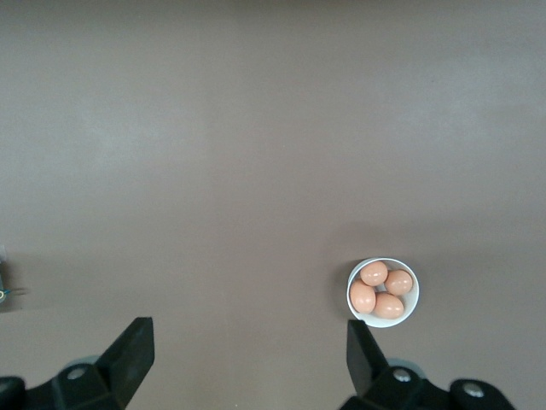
The camera is separated from the egg at (363, 294) by 54.1 centimetres.
To grasp the egg at (363, 294), the gripper must open about 4.0 centimetres.
The egg at (363, 294) and the bowl at (408, 299) sit about 8.4 centimetres from each other.
